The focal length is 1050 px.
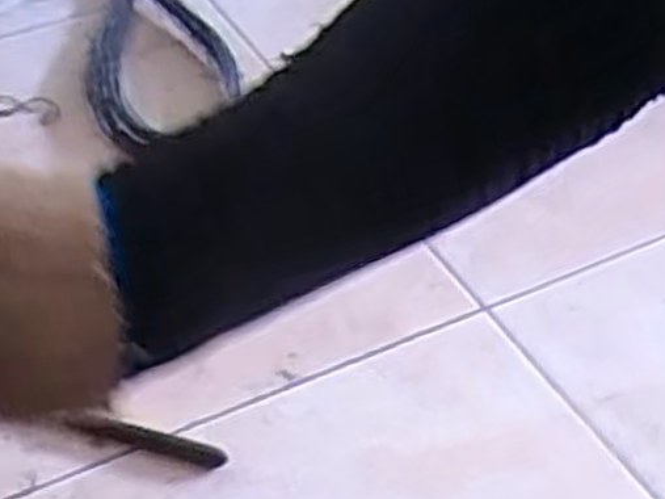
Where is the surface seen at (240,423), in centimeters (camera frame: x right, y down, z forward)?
(-6.1, 11.5, 68.4)

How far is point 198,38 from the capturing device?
103.2 cm

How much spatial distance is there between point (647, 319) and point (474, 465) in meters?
0.19

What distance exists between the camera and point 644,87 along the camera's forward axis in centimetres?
41.5

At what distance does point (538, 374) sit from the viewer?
747 millimetres

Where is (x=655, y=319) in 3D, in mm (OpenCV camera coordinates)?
(230, 52, 784)

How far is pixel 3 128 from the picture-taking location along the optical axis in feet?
2.96

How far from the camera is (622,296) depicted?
806 mm

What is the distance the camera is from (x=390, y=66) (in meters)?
0.40

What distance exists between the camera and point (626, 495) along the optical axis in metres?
0.67

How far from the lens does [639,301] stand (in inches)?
31.55

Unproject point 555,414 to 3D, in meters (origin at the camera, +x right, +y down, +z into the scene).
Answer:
(0.148, 0.112, 0.719)

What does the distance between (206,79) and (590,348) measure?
0.43 metres

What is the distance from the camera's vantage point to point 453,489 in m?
0.67
